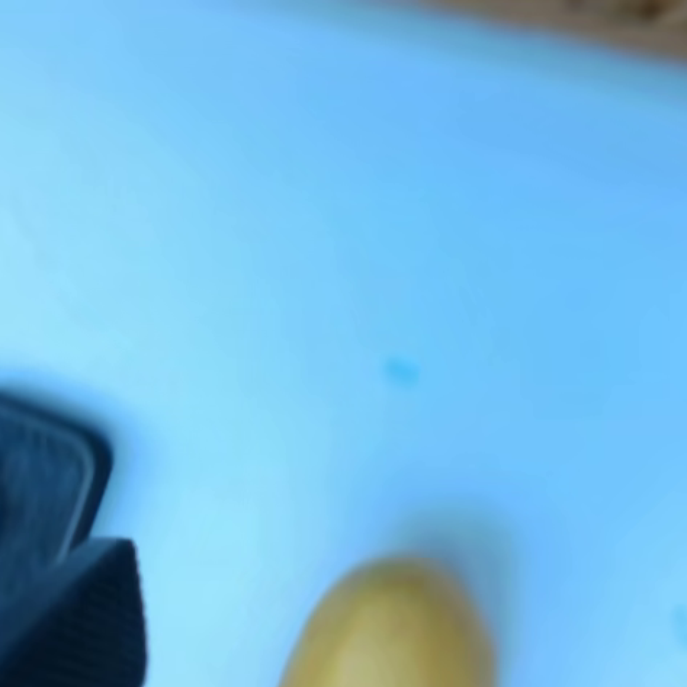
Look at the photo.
How far in the gripper's pointing direction does the black eraser block at (32,471) lie beyond the fingertips? Measure in m. Roughly is fine.
=> 0.12 m
Tell me which way, left or right, the TCP should go for the black eraser block at (32,471).
=> left
